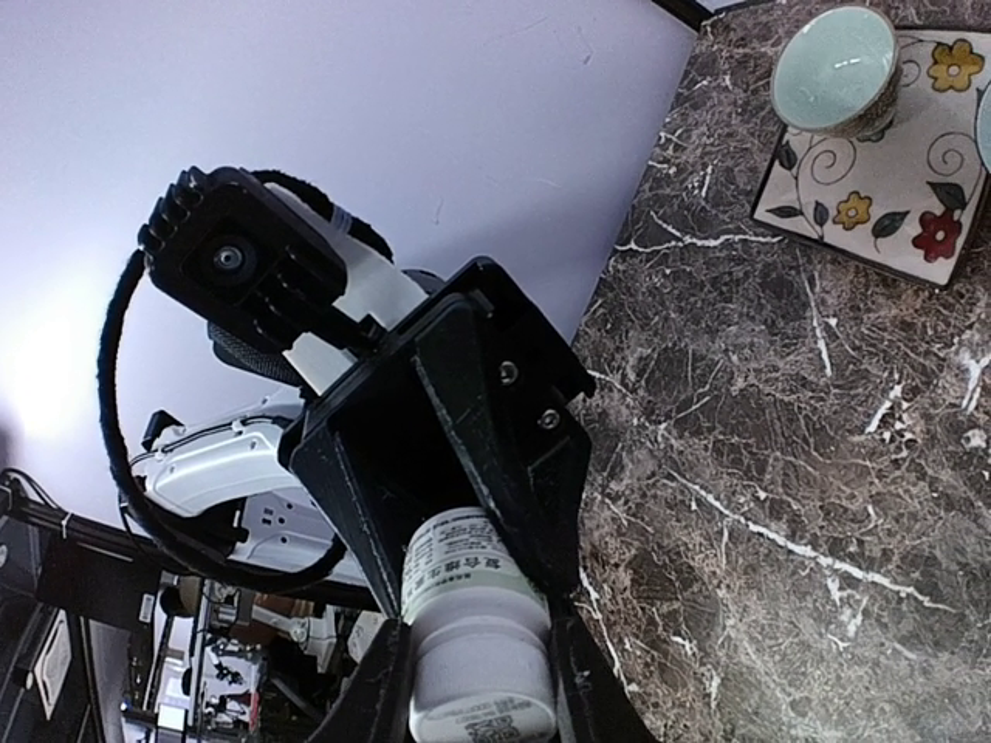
Input: Relative to the camera, is the flowered placemat at (892, 197) closer or farther than the white bottle?
Output: Farther
Input: Judging by the picture, is the gripper right of the flowered placemat at (892, 197) or left of it?
Output: Left
Input: Which way, left or right, should the flowered placemat at (892, 197) be dragged across the image to reach the white bottle?
Output: Left
Input: Up or down: where is the flowered placemat at (892, 197) in the image relative to the white bottle?
Output: Up
